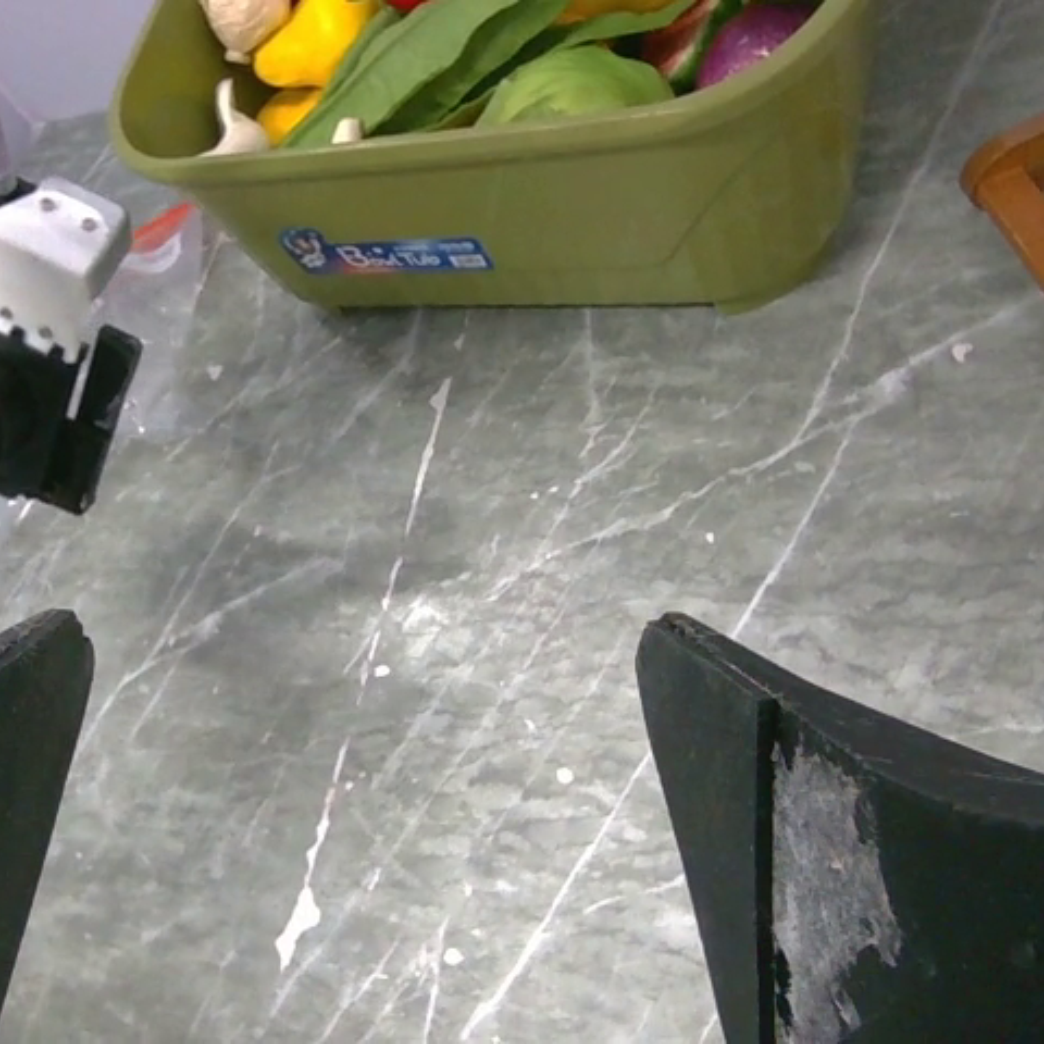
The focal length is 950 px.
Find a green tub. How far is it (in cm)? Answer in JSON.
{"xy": [664, 205], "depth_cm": 40.4}
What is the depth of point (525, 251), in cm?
46.3
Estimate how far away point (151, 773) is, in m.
0.533
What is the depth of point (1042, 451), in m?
0.397
